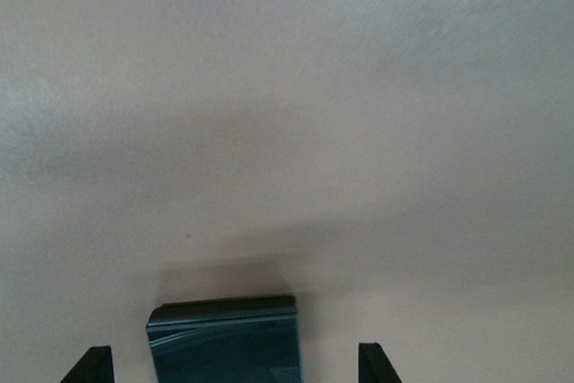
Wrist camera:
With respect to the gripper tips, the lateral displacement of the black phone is 0.5 cm to the left.
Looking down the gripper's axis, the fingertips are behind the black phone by 3.4 cm.
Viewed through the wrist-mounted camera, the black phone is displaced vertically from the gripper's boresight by 3.2 cm down.
